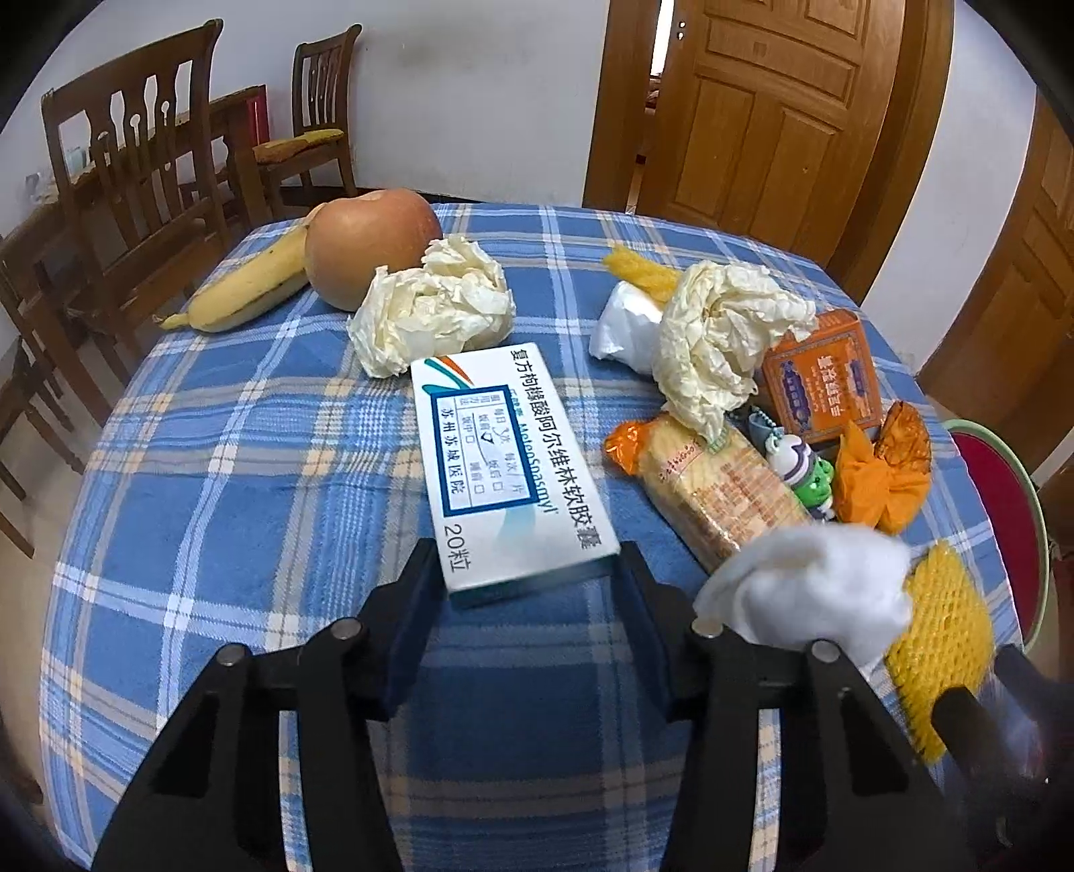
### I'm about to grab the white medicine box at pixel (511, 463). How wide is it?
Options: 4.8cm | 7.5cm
4.8cm

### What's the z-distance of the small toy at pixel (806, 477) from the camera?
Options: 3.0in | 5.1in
5.1in

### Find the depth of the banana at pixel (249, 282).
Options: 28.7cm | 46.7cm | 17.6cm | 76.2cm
17.6cm

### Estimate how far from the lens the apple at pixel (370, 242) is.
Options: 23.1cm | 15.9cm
15.9cm

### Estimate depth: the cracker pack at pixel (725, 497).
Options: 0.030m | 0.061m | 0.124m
0.124m

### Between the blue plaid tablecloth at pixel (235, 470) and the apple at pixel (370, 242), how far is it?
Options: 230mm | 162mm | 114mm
114mm

